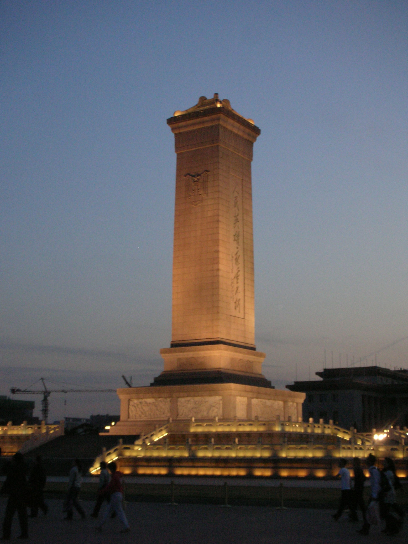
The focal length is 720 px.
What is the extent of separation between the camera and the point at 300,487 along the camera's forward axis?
2453 cm

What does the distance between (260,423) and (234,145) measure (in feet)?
62.6

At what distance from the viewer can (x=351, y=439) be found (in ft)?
103

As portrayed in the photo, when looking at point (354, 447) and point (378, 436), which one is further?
point (378, 436)

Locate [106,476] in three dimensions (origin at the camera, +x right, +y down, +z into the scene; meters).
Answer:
(-2.26, 4.75, 16.77)

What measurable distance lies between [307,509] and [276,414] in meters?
25.3

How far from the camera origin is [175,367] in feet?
142

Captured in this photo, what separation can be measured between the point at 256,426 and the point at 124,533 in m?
21.0

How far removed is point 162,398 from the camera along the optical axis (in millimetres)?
41594

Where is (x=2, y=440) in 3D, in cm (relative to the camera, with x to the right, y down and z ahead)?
(-1108, 926, 3966)

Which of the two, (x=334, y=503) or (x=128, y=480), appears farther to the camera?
(x=128, y=480)

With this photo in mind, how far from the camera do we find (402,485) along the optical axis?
24750mm

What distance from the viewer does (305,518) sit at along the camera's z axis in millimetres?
16734

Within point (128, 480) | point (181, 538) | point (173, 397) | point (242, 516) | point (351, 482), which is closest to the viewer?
point (181, 538)

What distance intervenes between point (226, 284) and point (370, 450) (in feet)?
50.9

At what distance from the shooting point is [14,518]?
1794 centimetres

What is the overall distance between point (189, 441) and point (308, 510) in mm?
14823

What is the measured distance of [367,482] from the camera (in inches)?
1048

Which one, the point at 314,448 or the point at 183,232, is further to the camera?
the point at 183,232

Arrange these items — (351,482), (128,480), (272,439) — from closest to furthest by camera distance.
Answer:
(351,482) → (128,480) → (272,439)

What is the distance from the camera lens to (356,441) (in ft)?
110

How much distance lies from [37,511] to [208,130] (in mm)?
32015

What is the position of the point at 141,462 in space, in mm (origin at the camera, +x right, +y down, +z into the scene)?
(-2675, 8215, 31156)
